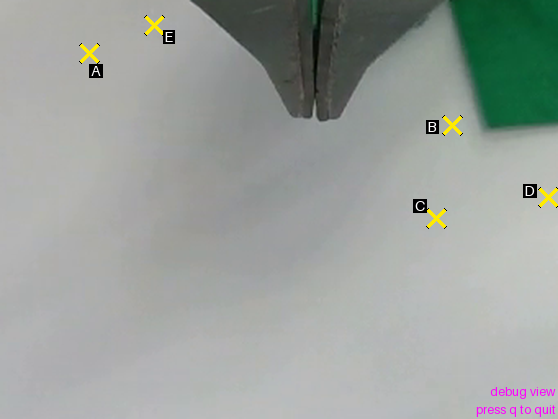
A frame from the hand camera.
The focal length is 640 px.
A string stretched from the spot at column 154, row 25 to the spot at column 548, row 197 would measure 8 inches.
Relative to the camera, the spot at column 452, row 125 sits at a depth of 11 inches.
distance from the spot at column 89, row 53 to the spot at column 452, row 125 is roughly 7 inches
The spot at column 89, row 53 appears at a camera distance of 13 inches.
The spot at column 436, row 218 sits 12 inches from the camera.
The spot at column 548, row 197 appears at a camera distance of 11 inches.
